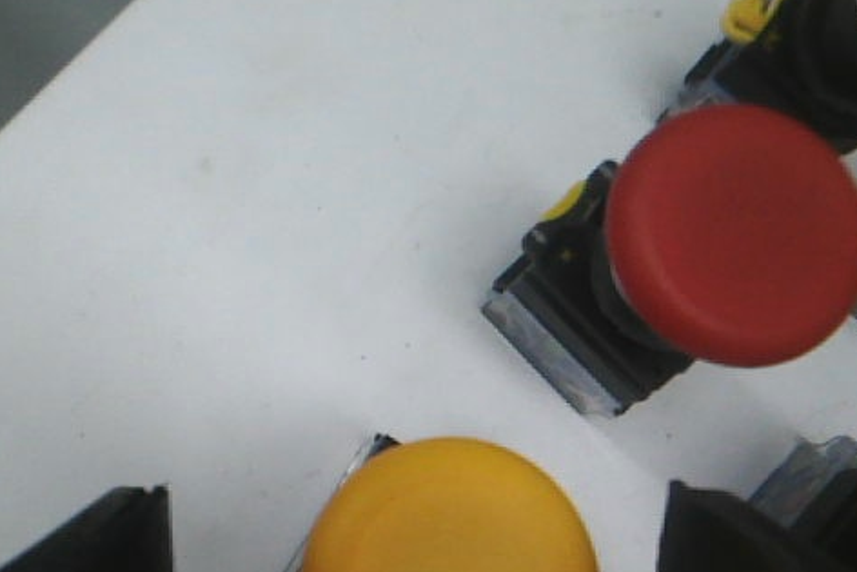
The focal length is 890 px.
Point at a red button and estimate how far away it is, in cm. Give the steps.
Position in the image: (736, 218)
Edge pixels: (644, 140), (834, 330)
Apparent size = √((834 − 644)² + (330 − 140)²) = 269 px
Real size ≈ 3.8 cm
Distance from the camera = focal length × real size / apparent size = 890 × 3.8 / 269 = 12.6 cm
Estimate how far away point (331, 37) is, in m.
0.201
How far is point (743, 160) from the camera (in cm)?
12.7
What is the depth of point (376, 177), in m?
0.197
